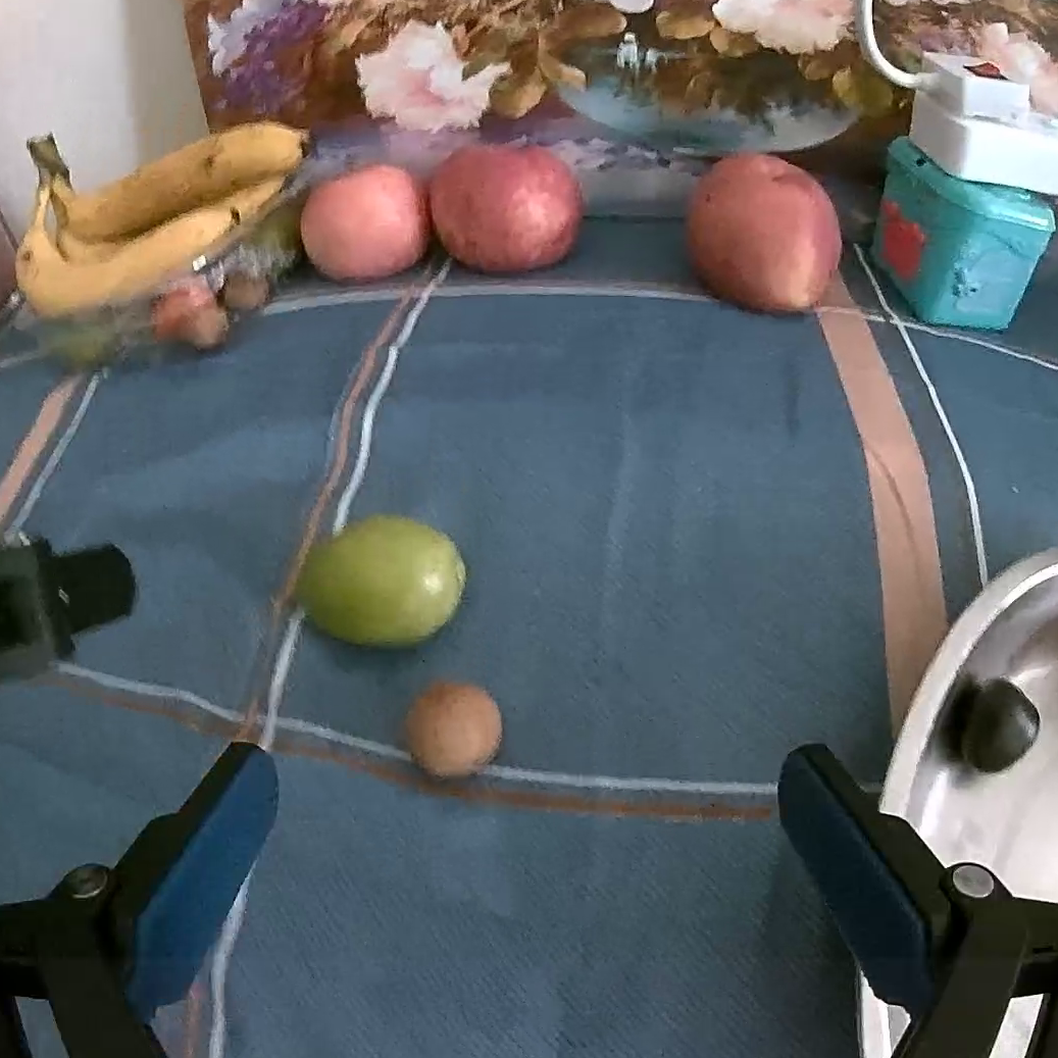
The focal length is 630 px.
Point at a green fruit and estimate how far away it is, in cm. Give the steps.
Location: (387, 578)
Opposite edges: (308, 557), (456, 606)
Apparent size = √((456 - 308)² + (606 - 557)²) = 156 px
Actual size ≈ 4.6 cm
Distance from the camera = focal length · actual size / apparent size = 630 · 4.6 / 156 = 18.6 cm
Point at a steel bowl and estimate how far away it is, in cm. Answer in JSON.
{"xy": [1034, 833], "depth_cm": 13.3}
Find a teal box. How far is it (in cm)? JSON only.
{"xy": [960, 247], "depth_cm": 21.1}
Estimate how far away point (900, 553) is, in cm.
18.3
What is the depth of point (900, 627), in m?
0.17
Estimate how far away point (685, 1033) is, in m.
0.12
